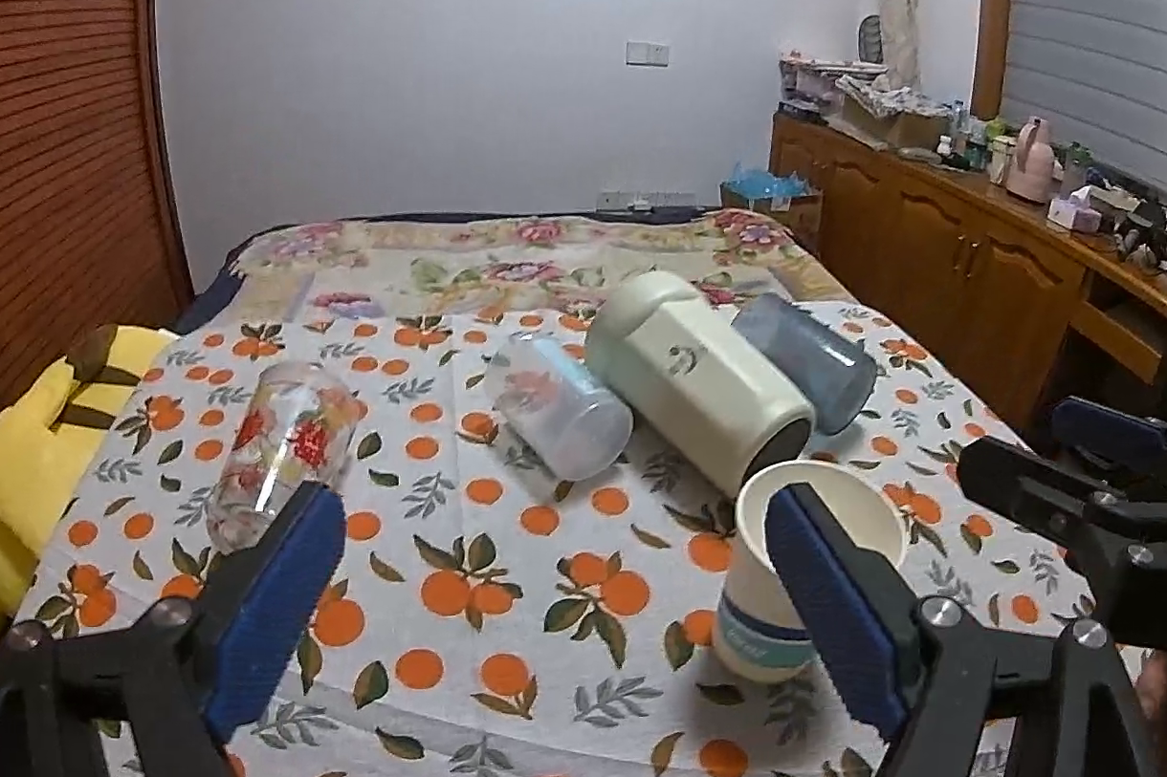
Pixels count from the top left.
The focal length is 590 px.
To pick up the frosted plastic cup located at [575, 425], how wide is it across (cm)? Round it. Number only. 5
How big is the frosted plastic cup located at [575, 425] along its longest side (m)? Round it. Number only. 0.10
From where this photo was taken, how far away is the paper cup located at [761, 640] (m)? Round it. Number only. 0.20
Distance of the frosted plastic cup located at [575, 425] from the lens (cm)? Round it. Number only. 31
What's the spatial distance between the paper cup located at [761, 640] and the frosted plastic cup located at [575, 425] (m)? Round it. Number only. 0.15
